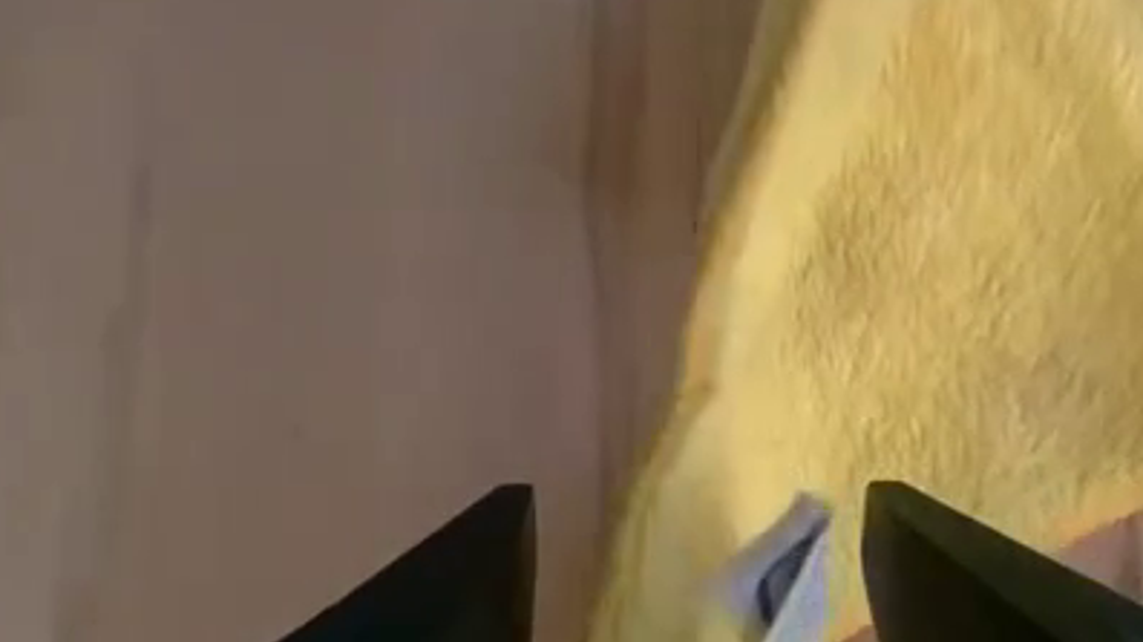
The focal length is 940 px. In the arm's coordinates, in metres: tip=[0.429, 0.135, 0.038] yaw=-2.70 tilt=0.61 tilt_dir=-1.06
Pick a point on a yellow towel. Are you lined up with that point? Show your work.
Yellow towel: at (1118, 171)
Spot straight below the gripper: (689, 536)
Error right in the picture ≈ 0.067 m
Error up in the picture ≈ 0.056 m
Picture right, in the arm's axes = (cos(yaw), sin(yaw)) = (cos(-2.70), sin(-2.70)) = (-0.904, -0.427)
Picture up, in the arm's axes = (-sin(yaw), cos(yaw)) = (0.427, -0.904)
Move = error right * picture right + error up * picture up = 0.067 * (-0.904, -0.427) + 0.056 * (0.427, -0.904) = (-0.037, -0.079) m
New position = tip + move = (0.429, 0.135) + (-0.037, -0.079) = (0.392, 0.056) m
Length of the move = sqrt((-0.037)^2 + (-0.079)^2) = 0.087 m
Lined up (within 0.02 m)? 0.087 >= 0.02, so no
